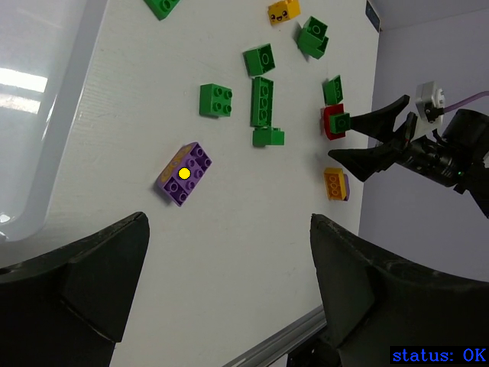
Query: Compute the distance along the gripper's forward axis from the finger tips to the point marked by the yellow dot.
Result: 121 millimeters
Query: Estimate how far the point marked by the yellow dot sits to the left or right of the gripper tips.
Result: 50 millimeters left
